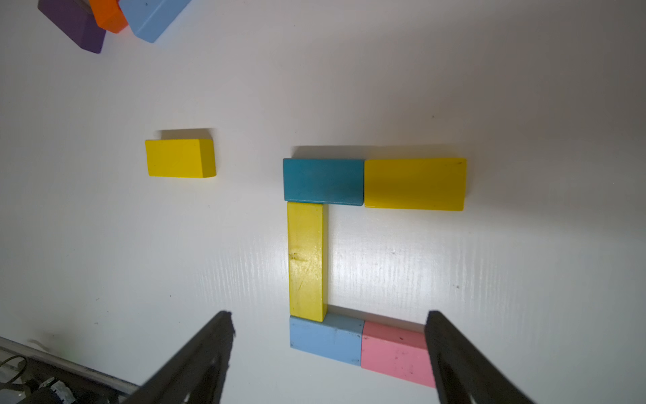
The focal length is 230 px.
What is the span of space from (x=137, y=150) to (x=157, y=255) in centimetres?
9.8

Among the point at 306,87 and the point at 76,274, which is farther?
the point at 76,274

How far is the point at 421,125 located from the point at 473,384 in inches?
5.03

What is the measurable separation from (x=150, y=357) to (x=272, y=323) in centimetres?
17.3

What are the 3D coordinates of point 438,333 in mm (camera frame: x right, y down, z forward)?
(45, 49, 89)

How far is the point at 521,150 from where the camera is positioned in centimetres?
13.7

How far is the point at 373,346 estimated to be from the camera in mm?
168

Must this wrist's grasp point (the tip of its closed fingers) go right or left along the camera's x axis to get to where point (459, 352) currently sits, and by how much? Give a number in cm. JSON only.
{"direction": "right", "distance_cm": 4.5}

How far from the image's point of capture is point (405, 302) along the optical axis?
0.558 ft

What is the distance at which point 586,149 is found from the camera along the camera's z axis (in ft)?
0.421

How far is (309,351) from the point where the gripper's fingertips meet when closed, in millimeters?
111

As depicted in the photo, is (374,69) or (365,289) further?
(365,289)

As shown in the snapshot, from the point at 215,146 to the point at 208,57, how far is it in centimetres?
6.5

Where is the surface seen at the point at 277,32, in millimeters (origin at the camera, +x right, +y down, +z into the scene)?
(-34, -113, 163)

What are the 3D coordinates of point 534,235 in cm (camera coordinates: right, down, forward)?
(13.1, 2.1, 14.1)

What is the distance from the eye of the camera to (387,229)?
16.5cm

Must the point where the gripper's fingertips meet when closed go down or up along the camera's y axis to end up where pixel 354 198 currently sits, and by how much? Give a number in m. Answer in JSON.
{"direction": "up", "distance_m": 0.051}

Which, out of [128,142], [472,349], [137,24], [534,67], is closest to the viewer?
[472,349]

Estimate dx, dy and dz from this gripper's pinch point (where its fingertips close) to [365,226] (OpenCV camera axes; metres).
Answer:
(0.030, -0.032, 0.074)

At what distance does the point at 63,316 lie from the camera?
290 mm

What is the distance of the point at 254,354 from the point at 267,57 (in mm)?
242

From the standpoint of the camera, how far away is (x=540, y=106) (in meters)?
0.131

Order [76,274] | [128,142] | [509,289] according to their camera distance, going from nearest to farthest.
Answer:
1. [509,289]
2. [128,142]
3. [76,274]

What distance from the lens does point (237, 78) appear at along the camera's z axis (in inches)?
6.96

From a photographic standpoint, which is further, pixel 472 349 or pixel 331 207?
pixel 331 207

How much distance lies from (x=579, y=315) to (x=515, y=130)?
4.58 inches

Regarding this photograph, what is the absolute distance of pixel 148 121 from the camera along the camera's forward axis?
20.6 cm
